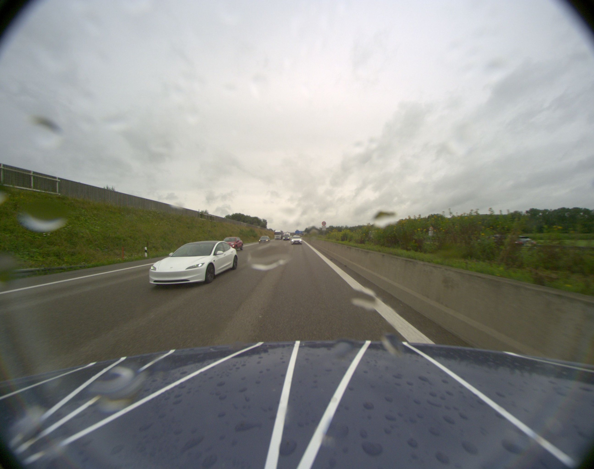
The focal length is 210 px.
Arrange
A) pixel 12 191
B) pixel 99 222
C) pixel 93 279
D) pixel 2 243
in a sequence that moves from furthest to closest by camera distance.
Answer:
pixel 99 222
pixel 12 191
pixel 2 243
pixel 93 279

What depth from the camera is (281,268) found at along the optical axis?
10.6 meters

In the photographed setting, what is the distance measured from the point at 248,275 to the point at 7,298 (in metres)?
7.30

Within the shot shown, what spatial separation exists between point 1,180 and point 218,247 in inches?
964

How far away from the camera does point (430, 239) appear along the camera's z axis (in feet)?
22.5

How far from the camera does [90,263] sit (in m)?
13.7

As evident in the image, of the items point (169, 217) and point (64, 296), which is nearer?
point (64, 296)

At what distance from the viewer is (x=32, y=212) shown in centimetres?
1692

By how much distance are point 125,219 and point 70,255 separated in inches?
506

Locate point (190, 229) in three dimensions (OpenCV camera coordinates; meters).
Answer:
(-20.13, -1.38, 38.93)

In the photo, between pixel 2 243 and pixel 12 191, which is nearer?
pixel 2 243

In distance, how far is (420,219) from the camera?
24.9 feet

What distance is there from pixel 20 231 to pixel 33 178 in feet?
31.8

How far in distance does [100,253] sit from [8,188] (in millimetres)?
9081

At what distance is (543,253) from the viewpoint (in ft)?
12.8

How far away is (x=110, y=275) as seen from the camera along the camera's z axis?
10079mm

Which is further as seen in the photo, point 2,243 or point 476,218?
point 2,243

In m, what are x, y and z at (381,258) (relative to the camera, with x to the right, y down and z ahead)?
(2.55, 0.65, 6.37)

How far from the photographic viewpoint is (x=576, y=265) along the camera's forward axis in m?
3.27

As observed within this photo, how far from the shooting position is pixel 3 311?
5.29 meters

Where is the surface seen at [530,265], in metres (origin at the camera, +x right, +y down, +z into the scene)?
(4.33, 0.54, 3.89)

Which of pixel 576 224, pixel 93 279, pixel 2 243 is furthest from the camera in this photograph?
pixel 2 243

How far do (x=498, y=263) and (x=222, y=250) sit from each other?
28.8 feet
